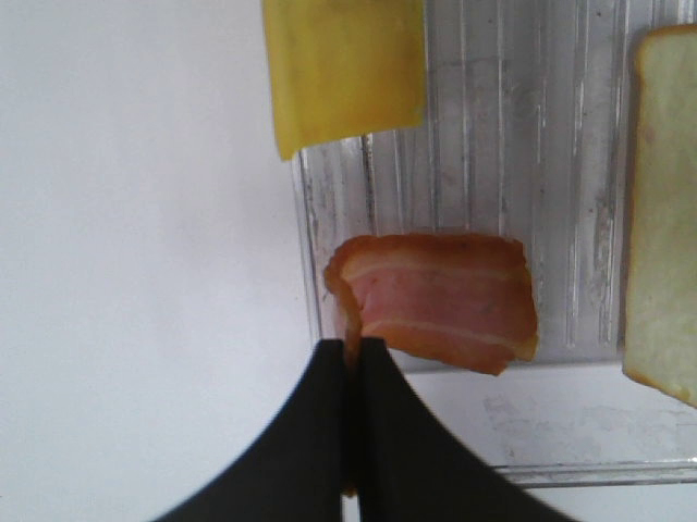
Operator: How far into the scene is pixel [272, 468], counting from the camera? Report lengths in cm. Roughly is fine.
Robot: Somewhere near 7 cm.
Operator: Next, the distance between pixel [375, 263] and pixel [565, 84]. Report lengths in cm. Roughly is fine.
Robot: Somewhere around 8 cm.
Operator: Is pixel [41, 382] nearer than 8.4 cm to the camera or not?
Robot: No.
